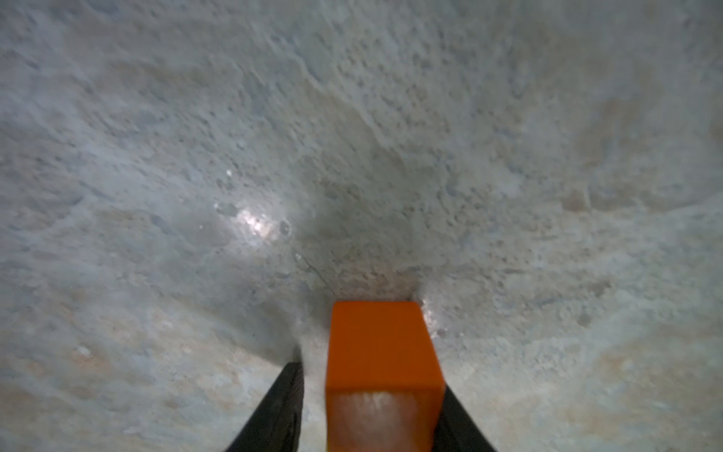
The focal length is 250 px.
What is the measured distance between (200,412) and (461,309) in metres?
0.114

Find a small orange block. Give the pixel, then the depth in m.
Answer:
(380, 345), 0.070 m

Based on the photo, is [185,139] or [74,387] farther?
[74,387]

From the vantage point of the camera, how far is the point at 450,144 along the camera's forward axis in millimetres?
66

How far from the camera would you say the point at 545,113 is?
0.207 feet

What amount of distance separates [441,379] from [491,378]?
5.5 cm

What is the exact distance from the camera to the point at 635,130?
0.065 meters

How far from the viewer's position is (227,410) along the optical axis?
107 millimetres

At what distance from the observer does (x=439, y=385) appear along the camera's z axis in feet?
0.203

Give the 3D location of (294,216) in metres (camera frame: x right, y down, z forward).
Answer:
(-0.018, -0.004, 0.073)

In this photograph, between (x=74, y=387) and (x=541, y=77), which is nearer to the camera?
(x=541, y=77)

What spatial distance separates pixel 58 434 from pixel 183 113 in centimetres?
15.3

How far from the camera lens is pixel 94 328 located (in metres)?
0.088

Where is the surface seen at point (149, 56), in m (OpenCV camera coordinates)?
(-0.047, -0.037, 0.057)

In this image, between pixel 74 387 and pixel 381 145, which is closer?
pixel 381 145

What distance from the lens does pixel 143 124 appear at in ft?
0.205

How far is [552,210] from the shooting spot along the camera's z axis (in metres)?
0.073

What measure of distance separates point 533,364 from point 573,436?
57 mm
